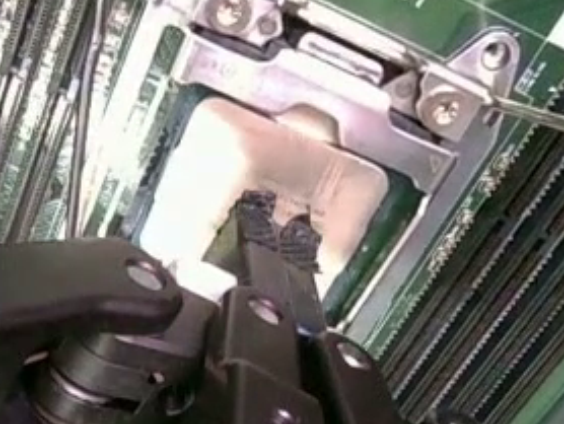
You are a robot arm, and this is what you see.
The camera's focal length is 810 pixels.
Input: Tell me by how much the spot at [163, 74] is farther from the camera than the spot at [343, 347]. Measure in centimetres. Digits only.
Output: 3.6
Input: Could you estimate how far the cpu cover seen at [339, 86] is from the camera (centimetres)? Digits only.
Output: 16.1
Input: Distance from camera: which is greater, the spot at [61, 256] or the pale silver-beige cpu seen at [230, 167]?
Output: pale silver-beige cpu seen at [230, 167]
Input: Which of the spot at [297, 382] and the spot at [128, 230] is at the greater distance from the camera?
Output: spot at [128, 230]
Input: Please compute the straight-line distance between the cpu cover seen at [339, 86] and the spot at [114, 112]. Measure in centimetres. Digits only.
Output: 4.6
Input: Looking at this photo, what's the depth of the spot at [114, 112] (centimetres)? Digits only.
Output: 16.6
Input: Could you check if the spot at [132, 136] is closer to the camera than 9 cm?
Output: no
